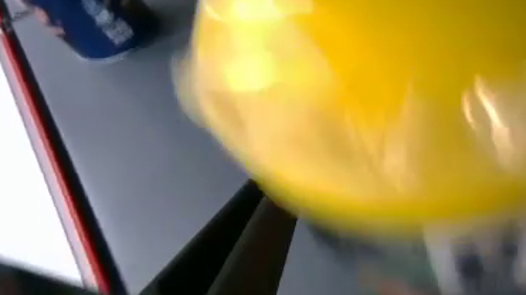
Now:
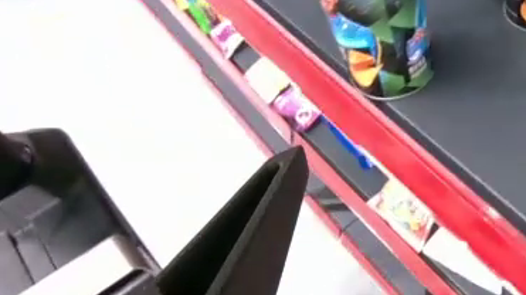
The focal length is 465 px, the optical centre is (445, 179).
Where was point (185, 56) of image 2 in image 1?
hidden
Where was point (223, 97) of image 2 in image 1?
hidden
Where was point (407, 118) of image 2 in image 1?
out of view
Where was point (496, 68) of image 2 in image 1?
out of view
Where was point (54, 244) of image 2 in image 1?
out of view
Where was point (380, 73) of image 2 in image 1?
out of view
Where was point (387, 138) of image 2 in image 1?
out of view
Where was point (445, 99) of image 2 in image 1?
out of view
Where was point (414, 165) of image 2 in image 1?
out of view
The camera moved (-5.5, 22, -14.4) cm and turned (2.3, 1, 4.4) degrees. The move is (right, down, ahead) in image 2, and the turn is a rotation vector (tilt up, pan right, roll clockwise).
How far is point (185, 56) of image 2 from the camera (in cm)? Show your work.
Same point in image 1: hidden, so can't triangulate
Depth ~ 170.9 cm
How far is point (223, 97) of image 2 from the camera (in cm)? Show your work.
Same point in image 1: hidden, so can't triangulate
Depth ~ 155.9 cm
